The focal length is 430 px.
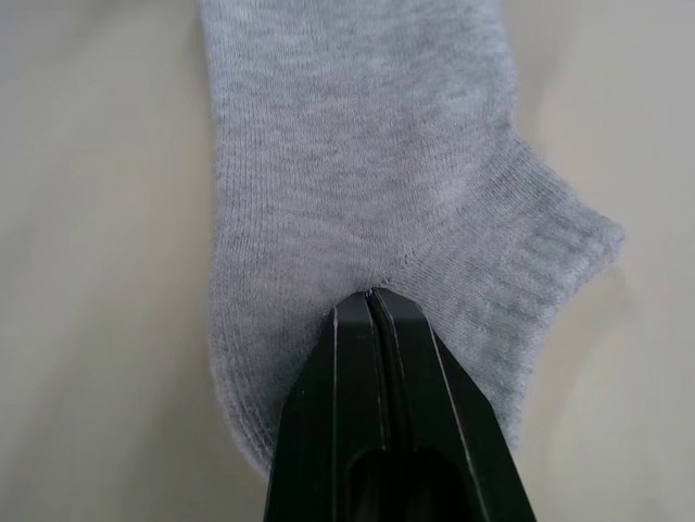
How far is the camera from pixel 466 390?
0.065 metres

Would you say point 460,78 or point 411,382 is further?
point 460,78

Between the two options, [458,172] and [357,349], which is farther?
[458,172]

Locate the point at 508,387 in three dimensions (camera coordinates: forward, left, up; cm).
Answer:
(8.6, -3.3, -2.6)

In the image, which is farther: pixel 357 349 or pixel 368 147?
pixel 368 147

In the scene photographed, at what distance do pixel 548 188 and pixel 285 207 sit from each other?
0.199 feet

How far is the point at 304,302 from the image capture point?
0.304 feet

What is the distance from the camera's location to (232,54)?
109 millimetres

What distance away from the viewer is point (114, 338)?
0.097 meters

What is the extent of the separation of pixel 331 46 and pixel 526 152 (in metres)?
0.058

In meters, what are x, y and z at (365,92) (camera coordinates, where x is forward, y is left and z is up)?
(0.110, -0.005, 0.043)

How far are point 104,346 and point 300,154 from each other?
0.210 ft

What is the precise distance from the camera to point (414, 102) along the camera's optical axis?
4.26 inches

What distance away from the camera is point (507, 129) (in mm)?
106

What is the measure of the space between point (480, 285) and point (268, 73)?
2.95 inches

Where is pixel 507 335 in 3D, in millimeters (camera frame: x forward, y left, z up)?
(89, -34, -16)

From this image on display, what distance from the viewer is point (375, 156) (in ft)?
0.343

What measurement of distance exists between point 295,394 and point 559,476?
63mm

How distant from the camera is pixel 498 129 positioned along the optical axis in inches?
4.15

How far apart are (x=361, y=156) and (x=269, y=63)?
3.5cm

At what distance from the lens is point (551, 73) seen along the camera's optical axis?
11.6cm
